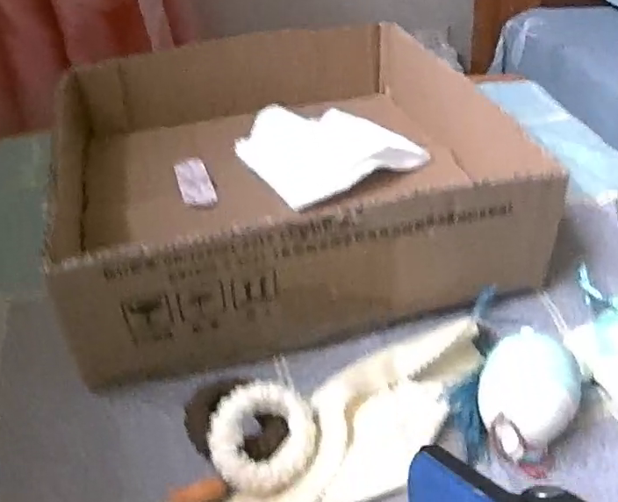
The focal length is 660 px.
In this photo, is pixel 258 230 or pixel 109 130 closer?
pixel 258 230

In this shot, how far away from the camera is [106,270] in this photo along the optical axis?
258 millimetres

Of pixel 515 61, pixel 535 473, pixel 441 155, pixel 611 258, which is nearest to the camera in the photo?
pixel 535 473

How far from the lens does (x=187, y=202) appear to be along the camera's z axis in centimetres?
39.2

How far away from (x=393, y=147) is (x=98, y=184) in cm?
19.5

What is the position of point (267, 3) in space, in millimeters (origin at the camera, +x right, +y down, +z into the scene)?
(-67, -470, 1183)

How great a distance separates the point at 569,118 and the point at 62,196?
1.380 ft

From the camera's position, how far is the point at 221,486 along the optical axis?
251mm

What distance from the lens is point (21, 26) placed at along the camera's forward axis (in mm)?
681

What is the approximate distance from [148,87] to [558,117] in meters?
0.341

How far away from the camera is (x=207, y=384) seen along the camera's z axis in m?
0.290

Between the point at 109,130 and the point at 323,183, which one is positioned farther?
the point at 109,130

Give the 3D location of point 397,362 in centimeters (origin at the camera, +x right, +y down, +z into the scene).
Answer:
(4.0, 4.9, 28.6)

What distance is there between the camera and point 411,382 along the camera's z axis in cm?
27.9

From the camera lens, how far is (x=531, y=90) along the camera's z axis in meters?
0.571

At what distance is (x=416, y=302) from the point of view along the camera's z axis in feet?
1.067

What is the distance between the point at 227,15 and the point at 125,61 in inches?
30.58
